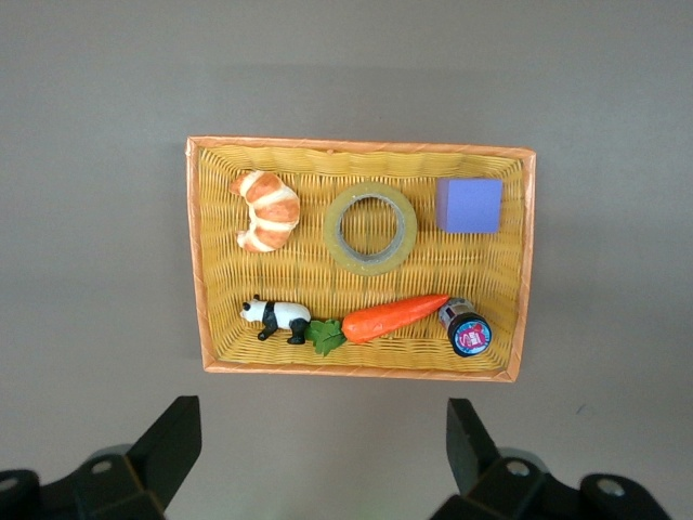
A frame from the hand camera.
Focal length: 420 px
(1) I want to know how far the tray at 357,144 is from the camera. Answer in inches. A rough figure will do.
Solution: 18
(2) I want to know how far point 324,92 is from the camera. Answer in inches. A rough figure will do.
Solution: 20
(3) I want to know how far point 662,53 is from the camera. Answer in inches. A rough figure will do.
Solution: 20
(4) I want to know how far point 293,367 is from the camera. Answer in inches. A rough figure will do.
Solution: 21
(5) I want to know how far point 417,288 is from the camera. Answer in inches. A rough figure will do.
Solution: 22
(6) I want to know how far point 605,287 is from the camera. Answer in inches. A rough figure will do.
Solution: 22
